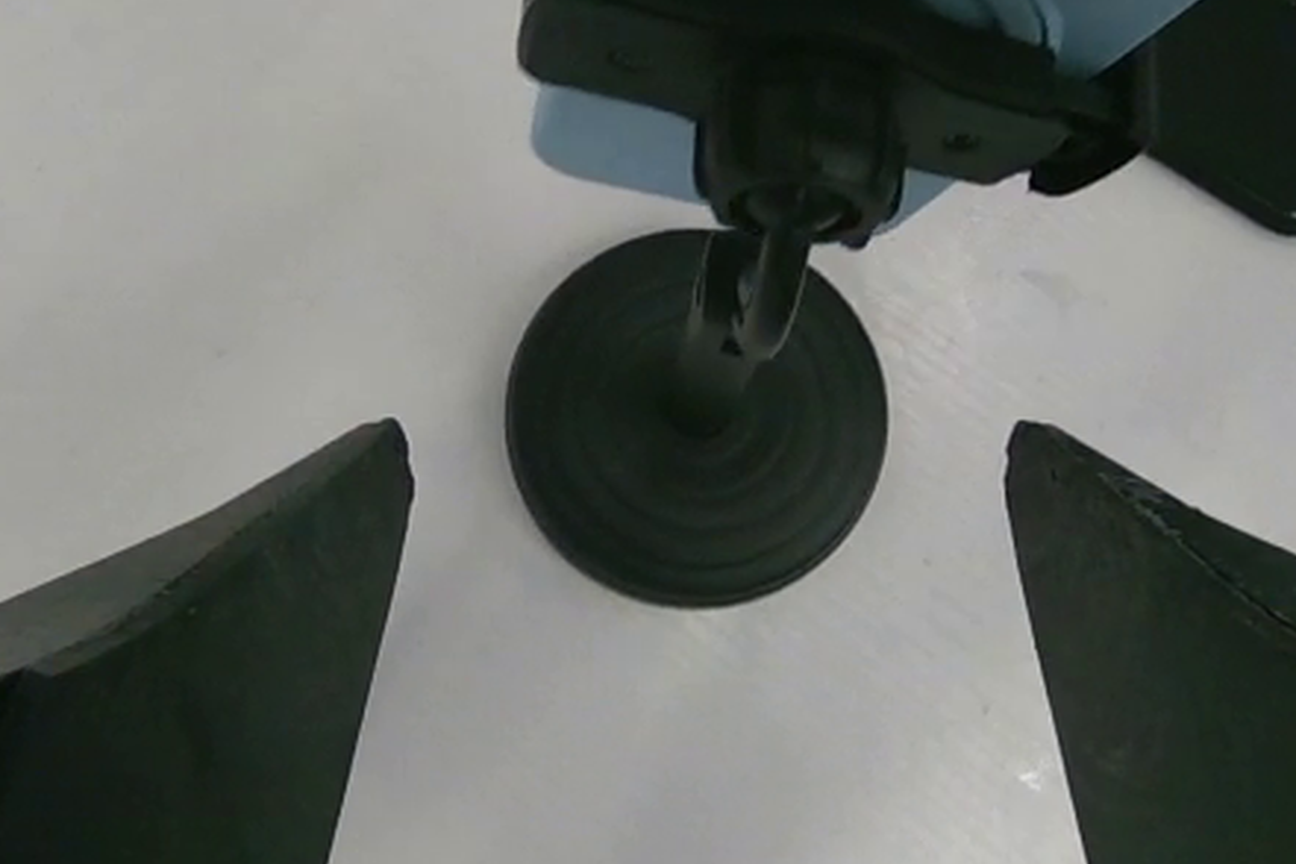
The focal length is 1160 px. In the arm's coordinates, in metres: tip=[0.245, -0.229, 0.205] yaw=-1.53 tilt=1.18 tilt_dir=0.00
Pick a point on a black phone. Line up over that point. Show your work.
Black phone: pixel (1276, 101)
Where the gripper would land: (662, 567)
Offset right in the image ≈ 0.203 m
Offset up in the image ≈ 0.152 m
Image right, in the arm's axes = (cos(yaw), sin(yaw)) = (cos(-1.53), sin(-1.53)) = (0.041, -0.999)
Image up, in the arm's axes = (-sin(yaw), cos(yaw)) = (0.999, 0.041)
Move = offset right × image right + offset up × image up = 0.203 × (0.041, -0.999) + 0.152 × (0.999, 0.041) = (0.160, -0.197) m
Goal = tip + move = (0.245, -0.229) + (0.160, -0.197) = (0.405, -0.426) m
Length of the move = √(0.160² + (-0.197)²) = 0.254 m
Lined up before the move (within 0.02 m)? 0.254 ≥ 0.02, so no
